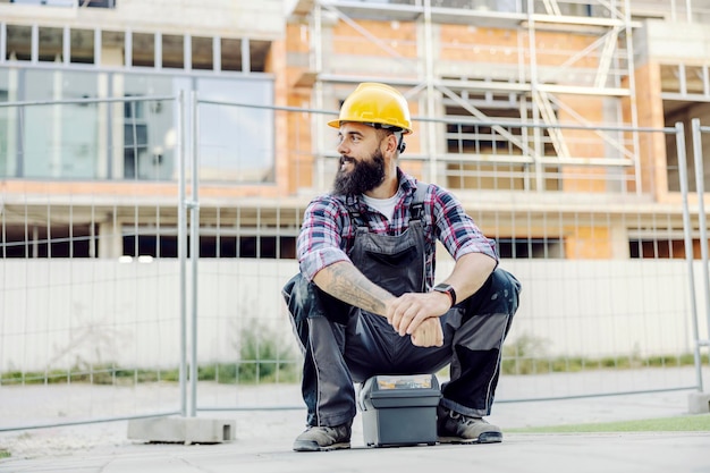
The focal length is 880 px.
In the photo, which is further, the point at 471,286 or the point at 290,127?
the point at 290,127

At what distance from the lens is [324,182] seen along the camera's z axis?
51.9 feet

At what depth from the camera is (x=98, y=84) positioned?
18.8 m

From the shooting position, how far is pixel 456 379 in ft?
11.1

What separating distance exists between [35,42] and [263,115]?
18.1 feet

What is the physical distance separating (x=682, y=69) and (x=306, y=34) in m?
9.56

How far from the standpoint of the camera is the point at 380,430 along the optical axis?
312cm

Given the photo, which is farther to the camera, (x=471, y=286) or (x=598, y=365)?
(x=598, y=365)

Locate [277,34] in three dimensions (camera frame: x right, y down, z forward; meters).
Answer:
(-1.74, -4.51, 19.58)

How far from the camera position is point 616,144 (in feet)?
69.6

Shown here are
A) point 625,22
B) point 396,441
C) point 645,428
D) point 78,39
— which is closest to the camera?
point 396,441

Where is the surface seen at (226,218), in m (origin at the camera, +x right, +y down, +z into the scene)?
(-0.91, -0.13, 6.16)

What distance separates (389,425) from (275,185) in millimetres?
5307

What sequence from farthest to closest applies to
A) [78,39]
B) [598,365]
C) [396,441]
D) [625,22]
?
1. [625,22]
2. [78,39]
3. [598,365]
4. [396,441]

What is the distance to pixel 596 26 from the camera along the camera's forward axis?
22750 mm

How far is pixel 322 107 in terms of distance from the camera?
20719mm

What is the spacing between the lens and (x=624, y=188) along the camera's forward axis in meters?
15.5

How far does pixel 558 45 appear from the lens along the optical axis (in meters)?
22.8

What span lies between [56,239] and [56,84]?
44.8 ft

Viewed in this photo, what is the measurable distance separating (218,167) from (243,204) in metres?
0.52

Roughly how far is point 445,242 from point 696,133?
162 inches

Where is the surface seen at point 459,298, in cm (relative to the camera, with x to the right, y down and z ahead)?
(37, 22, 310)

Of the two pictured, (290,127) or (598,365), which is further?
(290,127)
